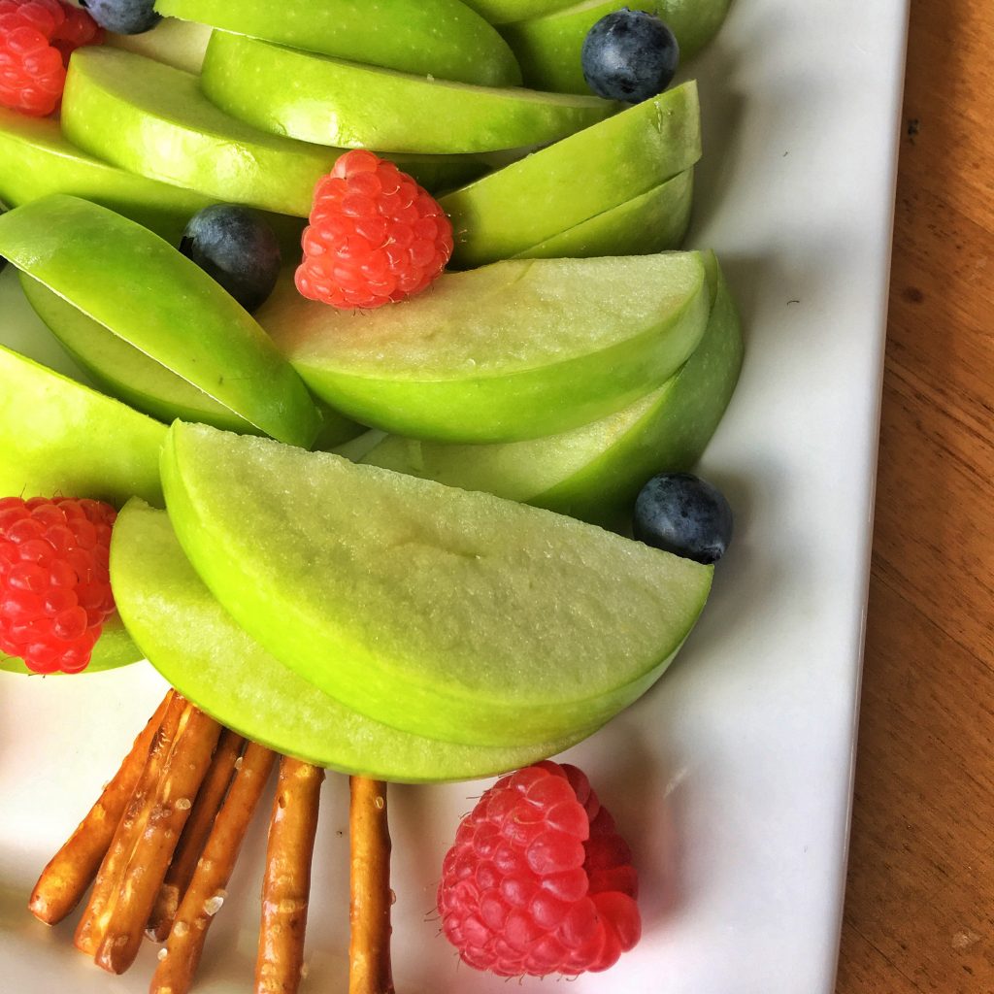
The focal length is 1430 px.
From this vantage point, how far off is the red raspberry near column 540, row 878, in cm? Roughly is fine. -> 17 cm.
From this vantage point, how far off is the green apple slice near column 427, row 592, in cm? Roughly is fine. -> 18 cm.
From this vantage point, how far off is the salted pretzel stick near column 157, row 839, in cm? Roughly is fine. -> 19 cm.
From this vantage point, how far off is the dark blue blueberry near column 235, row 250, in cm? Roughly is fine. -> 20 cm.
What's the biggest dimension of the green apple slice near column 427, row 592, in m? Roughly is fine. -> 0.06 m.
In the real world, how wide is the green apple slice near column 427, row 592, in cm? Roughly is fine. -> 3 cm.
